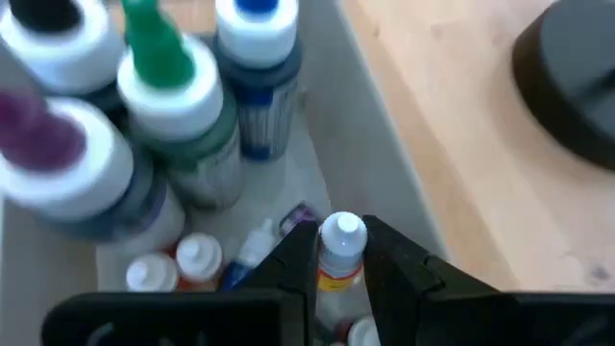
The span of the white cap at x=199, y=249 from edge to edge is 1.7 cm.
